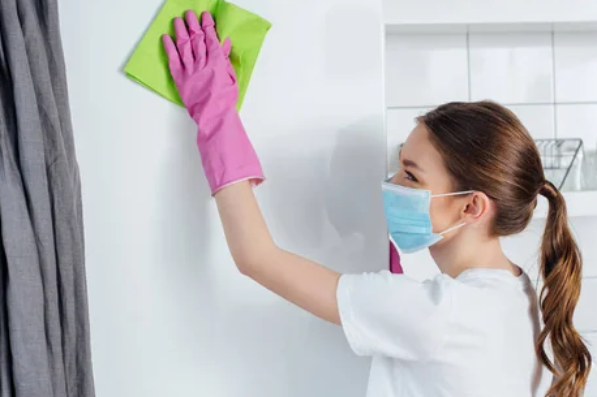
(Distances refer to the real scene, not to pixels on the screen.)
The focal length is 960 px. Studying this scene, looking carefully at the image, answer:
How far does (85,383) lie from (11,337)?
163mm

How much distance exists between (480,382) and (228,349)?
1.14 ft

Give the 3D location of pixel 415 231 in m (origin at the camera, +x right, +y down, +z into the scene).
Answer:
(0.16, 0.05, 1.34)

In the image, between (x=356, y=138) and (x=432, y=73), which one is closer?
(x=356, y=138)

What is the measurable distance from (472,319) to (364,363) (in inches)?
8.0

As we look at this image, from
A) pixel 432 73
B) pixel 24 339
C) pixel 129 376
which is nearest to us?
pixel 24 339

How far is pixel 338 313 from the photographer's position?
4.15 ft

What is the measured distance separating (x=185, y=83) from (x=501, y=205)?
0.46 m

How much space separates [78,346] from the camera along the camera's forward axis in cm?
125

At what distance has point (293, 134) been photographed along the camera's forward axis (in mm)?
1333

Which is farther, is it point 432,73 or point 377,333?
point 432,73

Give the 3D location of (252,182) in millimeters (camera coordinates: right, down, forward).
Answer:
(-63, -21, 1309)

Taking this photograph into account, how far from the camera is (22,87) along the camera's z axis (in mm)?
1126

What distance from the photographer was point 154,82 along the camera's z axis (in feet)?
4.22

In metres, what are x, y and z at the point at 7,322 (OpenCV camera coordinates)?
(-0.34, 0.15, 1.15)

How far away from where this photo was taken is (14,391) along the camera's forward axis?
1.14m

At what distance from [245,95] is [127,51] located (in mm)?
168

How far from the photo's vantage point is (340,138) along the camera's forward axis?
135 centimetres

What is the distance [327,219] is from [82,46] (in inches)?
16.0

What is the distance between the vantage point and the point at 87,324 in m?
1.25

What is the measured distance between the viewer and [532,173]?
53.1 inches

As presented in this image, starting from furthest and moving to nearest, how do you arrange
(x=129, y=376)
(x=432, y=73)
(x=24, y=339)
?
(x=432, y=73) → (x=129, y=376) → (x=24, y=339)
